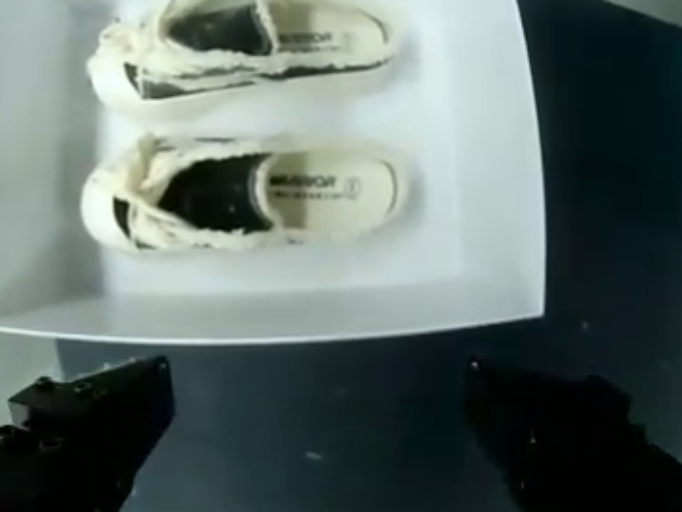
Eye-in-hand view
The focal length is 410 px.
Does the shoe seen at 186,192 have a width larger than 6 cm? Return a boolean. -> True
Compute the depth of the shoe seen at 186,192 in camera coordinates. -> 30.1 cm
